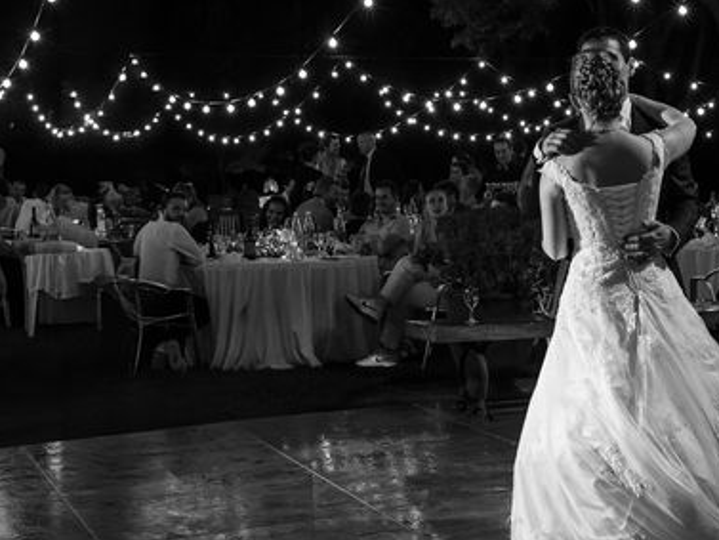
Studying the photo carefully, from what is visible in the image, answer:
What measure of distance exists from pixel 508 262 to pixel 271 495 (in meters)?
2.28

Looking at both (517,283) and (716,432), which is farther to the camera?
(517,283)

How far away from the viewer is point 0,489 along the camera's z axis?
621 cm

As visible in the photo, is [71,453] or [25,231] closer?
[71,453]

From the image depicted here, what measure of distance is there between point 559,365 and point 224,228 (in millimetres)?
6373

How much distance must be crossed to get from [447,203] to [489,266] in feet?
9.26

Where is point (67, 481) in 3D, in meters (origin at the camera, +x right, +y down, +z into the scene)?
(-1.29, 0.94, 6.33)

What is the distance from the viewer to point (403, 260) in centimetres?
995

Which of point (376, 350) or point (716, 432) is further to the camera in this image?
point (376, 350)

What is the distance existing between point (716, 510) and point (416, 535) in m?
1.31

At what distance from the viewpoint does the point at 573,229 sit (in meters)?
4.82

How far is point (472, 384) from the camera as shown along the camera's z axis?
7.84m

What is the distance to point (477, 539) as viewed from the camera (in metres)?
5.14

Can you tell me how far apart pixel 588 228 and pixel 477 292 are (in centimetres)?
302

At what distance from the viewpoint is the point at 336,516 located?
5.58 meters

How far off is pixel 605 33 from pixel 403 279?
5.34 meters

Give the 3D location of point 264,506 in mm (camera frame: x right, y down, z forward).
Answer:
(-387, 961, 5794)

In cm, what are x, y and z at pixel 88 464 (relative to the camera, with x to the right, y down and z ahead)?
(-127, 91, 669)

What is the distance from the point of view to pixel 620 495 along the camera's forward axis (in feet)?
14.1

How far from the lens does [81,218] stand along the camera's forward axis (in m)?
15.4

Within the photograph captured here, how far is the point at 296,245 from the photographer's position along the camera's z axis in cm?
1035

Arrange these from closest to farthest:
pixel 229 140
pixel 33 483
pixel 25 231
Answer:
pixel 33 483 → pixel 25 231 → pixel 229 140

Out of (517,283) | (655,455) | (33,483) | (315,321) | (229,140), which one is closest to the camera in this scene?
(655,455)
